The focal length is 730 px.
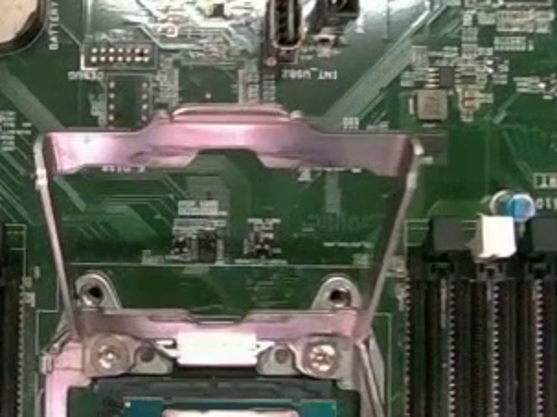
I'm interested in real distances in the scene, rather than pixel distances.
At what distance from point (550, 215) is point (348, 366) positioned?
58 mm

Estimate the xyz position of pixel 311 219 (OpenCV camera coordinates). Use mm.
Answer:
(7, 2, 169)

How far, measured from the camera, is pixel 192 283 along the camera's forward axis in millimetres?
165

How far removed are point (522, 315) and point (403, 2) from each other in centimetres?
7.6

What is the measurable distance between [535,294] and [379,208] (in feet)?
0.126

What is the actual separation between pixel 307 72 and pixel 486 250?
0.055m

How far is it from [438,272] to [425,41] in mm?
53

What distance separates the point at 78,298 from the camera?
6.33 inches

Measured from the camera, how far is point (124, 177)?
0.538 feet

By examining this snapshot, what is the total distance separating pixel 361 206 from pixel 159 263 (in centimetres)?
4.8

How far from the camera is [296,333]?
6.40 inches

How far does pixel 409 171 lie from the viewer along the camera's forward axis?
0.563 ft

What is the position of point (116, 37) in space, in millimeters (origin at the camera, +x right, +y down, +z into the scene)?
(-37, -39, 164)

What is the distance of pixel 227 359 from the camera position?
16.1cm

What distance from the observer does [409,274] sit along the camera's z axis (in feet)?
0.558

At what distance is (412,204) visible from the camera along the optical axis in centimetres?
17.2

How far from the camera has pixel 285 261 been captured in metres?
0.168

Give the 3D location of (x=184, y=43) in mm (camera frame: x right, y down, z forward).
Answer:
(-22, -38, 166)
